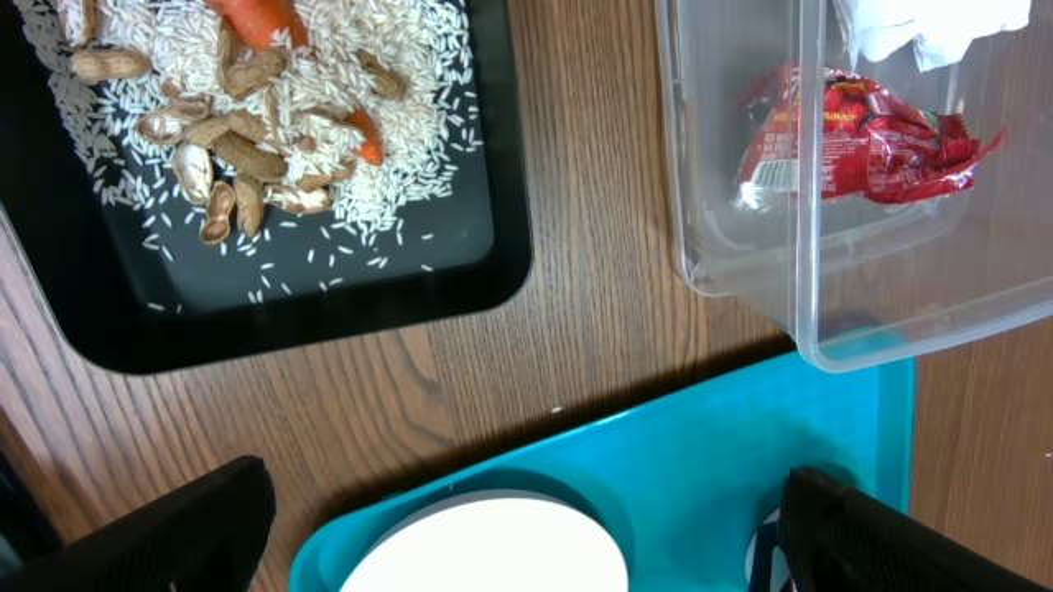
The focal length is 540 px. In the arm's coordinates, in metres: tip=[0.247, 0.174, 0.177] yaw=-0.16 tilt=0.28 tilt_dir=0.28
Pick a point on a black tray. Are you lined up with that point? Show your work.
Black tray: pixel (104, 277)
Spot straight below the gripper: (432, 246)
Gap right in the image ~ -0.140 m
Gap up in the image ~ -0.004 m
Image right, in the arm's axes = (cos(yaw), sin(yaw)) = (cos(-0.16), sin(-0.16)) = (0.987, -0.159)
Image up, in the arm's axes = (-sin(yaw), cos(yaw)) = (0.159, 0.987)
Move = gap right * image right + gap up * image up = -0.140 * (0.987, -0.159) + (-0.004) * (0.159, 0.987) = (-0.139, 0.018) m
New position = tip + move = (0.247, 0.174) + (-0.139, 0.018) = (0.108, 0.192) m
Length of the move = sqrt((-0.139)**2 + 0.018**2) = 0.140 m
Lined up (within 0.02 m)? 0.140 >= 0.02, so no
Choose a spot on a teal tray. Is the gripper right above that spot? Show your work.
Teal tray: pixel (670, 469)
Spot straight below the gripper: (432, 246)
Gap right in the image ~ 0.146 m
Gap up in the image ~ -0.156 m
Image right, in the arm's axes = (cos(yaw), sin(yaw)) = (cos(-0.16), sin(-0.16)) = (0.987, -0.159)
Image up, in the arm's axes = (-sin(yaw), cos(yaw)) = (0.159, 0.987)
Move = gap right * image right + gap up * image up = 0.146 * (0.987, -0.159) + (-0.156) * (0.159, 0.987) = (0.119, -0.177) m
New position = tip + move = (0.247, 0.174) + (0.119, -0.177) = (0.366, -0.003) m
Length of the move = sqrt(0.119**2 + (-0.177)**2) = 0.213 m
Lined up (within 0.02 m)? 0.213 >= 0.02, so no
